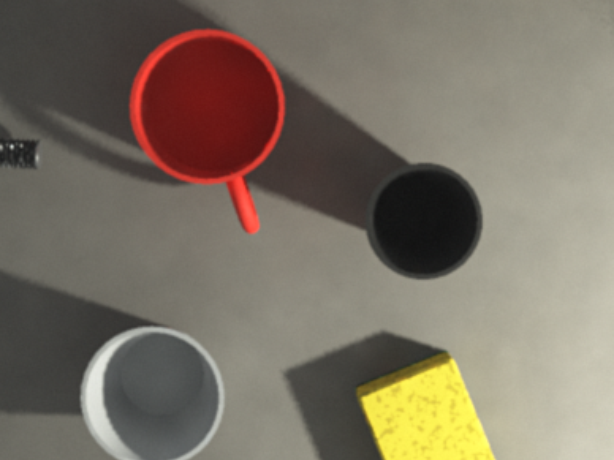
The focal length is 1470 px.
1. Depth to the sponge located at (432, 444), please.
92.6 cm.
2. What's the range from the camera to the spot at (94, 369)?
About 87.6 cm.
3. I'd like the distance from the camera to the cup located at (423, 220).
Roughly 94.1 cm from the viewpoint.
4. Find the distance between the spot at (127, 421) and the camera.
About 92.2 cm.
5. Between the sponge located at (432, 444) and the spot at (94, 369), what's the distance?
Roughly 21.9 cm in a straight line.
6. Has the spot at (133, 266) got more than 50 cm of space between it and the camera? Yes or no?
Yes.
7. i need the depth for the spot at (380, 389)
It's about 92.3 cm away.
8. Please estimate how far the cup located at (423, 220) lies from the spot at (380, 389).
Straight line: 11.2 cm.
